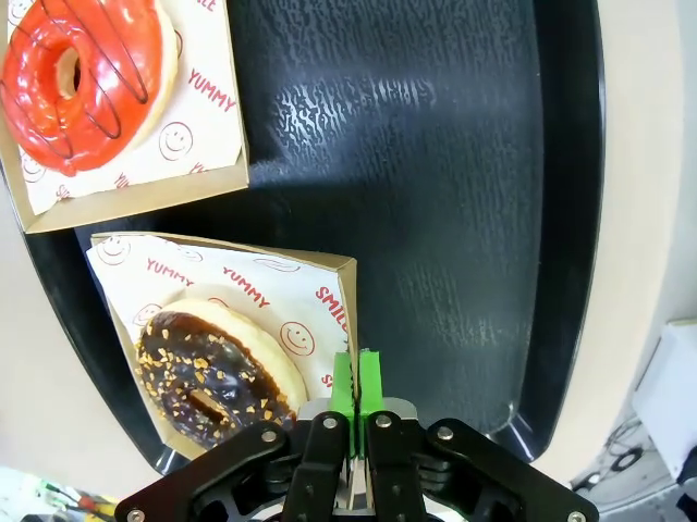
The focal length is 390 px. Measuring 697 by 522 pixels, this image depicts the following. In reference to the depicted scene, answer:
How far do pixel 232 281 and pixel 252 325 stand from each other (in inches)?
0.74

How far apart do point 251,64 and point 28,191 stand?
0.421 feet

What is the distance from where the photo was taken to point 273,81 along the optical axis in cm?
15.2

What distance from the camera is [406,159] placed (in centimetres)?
16.7

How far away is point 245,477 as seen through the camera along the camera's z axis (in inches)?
3.46

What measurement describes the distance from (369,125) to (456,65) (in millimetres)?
46

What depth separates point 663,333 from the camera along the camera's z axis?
4.224 ft

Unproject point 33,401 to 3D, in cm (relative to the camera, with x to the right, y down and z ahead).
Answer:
(-30.0, 12.6, 27.3)

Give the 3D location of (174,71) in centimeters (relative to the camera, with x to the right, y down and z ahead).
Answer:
(-6.7, -7.6, 12.8)

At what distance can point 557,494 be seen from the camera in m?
0.07

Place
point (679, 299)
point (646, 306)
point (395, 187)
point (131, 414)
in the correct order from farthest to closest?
point (679, 299), point (131, 414), point (646, 306), point (395, 187)

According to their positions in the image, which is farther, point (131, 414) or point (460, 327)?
point (131, 414)

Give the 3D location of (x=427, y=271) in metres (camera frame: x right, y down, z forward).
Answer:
(0.039, 0.001, 0.192)

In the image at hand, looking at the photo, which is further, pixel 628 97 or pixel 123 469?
pixel 123 469

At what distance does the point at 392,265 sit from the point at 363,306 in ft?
0.09

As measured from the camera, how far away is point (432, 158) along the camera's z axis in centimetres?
16.6

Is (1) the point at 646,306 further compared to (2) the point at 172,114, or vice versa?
(1) the point at 646,306

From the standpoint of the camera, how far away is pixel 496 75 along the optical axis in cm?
14.7

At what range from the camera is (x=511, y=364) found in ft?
0.72

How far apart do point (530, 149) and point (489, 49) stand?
0.05 m

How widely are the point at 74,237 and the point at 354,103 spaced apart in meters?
0.17

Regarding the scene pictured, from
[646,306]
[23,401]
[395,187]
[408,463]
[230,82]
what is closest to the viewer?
[408,463]

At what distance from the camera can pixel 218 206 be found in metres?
0.18
